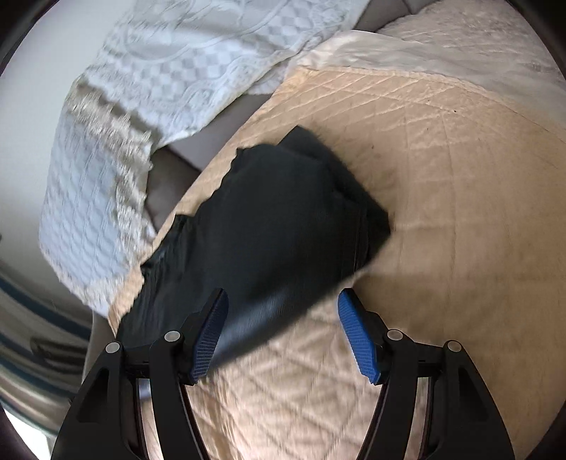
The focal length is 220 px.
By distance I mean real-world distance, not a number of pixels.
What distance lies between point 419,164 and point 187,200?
42.0cm

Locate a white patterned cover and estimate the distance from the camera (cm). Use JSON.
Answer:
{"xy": [198, 64], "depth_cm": 28.6}

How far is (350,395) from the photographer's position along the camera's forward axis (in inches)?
3.50

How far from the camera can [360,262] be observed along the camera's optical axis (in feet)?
0.403

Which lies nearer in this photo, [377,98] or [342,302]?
[342,302]

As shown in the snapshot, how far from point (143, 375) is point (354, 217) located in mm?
136

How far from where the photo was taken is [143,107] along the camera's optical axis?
330 mm

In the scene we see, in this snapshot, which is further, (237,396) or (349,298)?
(237,396)

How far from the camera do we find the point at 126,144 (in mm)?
358

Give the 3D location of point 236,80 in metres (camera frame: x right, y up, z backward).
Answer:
(-0.081, 0.283, -0.308)

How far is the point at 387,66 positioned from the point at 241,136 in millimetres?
271

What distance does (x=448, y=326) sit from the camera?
0.252 feet

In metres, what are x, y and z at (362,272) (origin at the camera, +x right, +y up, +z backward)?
(0.048, -0.020, -0.123)

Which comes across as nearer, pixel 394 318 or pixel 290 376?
pixel 394 318

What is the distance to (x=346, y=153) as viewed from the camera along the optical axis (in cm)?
17.3

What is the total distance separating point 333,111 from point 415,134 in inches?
4.41

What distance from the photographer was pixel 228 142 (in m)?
0.389

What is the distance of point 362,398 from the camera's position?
0.275ft
